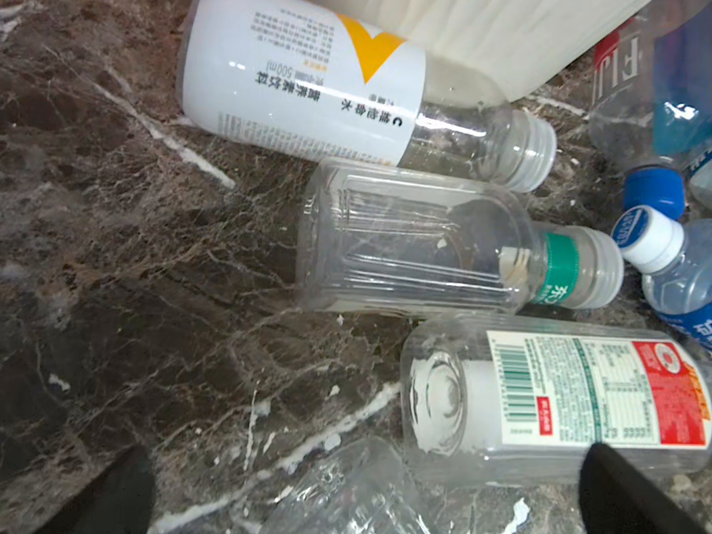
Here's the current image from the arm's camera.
Operator: If I crop a thin strip at a time from the left side, which of the white-labelled bottle seen at (302, 82) or the white bottle seen at (518, 390) stays in the picture longer?
1) the white bottle 2) the white-labelled bottle
Robot: 1
Operator: Is nudging the white bottle seen at (518, 390) to the right in the camera frame the way to close the gap between it and the gripper?
1) no 2) yes
Robot: 1
